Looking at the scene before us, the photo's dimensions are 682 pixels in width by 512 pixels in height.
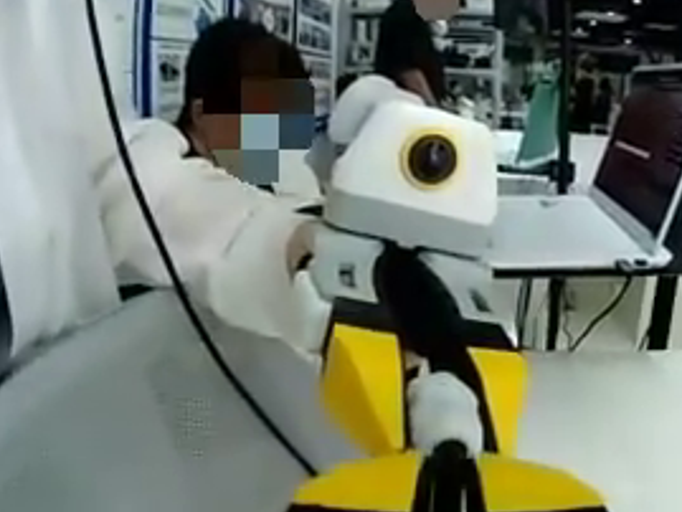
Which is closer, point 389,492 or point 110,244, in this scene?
point 389,492

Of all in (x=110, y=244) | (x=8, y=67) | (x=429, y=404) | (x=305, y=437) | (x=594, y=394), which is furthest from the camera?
(x=594, y=394)

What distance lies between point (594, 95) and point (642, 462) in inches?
170.90

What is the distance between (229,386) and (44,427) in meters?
0.138

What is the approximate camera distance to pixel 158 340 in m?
0.294

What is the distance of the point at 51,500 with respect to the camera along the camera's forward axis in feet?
0.663

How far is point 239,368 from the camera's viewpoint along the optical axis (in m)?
0.343

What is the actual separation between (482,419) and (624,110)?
79.3 cm

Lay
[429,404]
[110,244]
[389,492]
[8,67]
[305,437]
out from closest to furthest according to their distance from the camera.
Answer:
[389,492] < [429,404] < [8,67] < [110,244] < [305,437]

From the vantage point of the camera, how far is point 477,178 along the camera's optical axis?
21.5 centimetres

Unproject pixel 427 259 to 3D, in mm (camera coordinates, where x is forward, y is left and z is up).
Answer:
(219, -35, -2)

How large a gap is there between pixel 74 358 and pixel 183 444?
0.083 metres

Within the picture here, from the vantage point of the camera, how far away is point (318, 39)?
3.513 metres

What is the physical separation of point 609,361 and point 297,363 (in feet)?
1.427

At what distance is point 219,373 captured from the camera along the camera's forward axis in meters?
0.328

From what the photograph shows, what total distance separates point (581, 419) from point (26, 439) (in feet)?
1.661

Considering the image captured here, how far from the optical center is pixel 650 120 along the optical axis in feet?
2.088

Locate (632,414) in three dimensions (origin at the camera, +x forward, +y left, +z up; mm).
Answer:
(499, -306, -180)

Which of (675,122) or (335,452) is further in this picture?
(675,122)

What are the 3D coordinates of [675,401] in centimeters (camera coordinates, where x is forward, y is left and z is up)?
(50.6, -37.0, -17.6)

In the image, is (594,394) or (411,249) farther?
(594,394)

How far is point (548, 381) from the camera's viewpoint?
59.0cm

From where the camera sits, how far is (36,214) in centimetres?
22.1
